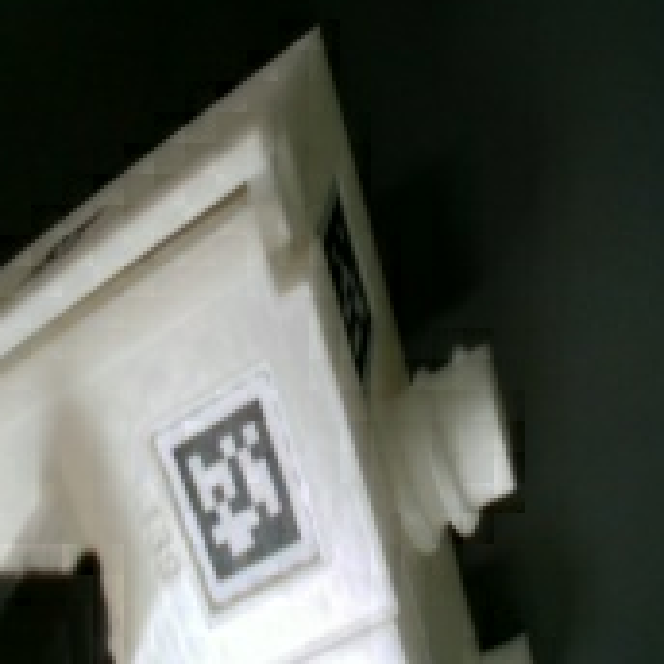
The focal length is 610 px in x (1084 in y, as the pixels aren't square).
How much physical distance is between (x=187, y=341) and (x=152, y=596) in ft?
0.120

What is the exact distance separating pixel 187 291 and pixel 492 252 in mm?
85

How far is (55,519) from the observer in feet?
0.430

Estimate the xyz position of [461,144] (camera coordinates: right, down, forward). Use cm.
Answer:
(3.4, -2.8, 15.7)

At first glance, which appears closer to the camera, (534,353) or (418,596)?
(418,596)

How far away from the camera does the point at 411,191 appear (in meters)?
0.162

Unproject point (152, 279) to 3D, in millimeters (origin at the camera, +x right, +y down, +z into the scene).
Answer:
(-33, -6, 116)

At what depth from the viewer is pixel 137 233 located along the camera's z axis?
113 mm

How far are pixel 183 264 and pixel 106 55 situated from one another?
0.071m

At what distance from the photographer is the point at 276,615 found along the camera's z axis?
0.130m

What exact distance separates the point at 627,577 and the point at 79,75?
6.95 inches

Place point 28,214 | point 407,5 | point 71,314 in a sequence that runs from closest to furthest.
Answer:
point 71,314, point 407,5, point 28,214

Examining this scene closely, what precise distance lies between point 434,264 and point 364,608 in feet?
0.203

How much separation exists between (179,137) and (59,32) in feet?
0.116

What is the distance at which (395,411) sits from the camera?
14.3cm

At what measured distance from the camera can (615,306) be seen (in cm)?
16.0

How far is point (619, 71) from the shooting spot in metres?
0.146

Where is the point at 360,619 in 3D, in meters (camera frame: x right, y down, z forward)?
(0.006, 0.033, 0.127)

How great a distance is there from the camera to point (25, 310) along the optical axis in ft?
0.399

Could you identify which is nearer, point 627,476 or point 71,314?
point 71,314

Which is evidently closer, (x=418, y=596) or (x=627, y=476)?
(x=418, y=596)

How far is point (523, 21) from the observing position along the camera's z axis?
14.7cm

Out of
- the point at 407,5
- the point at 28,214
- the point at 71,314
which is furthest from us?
the point at 28,214
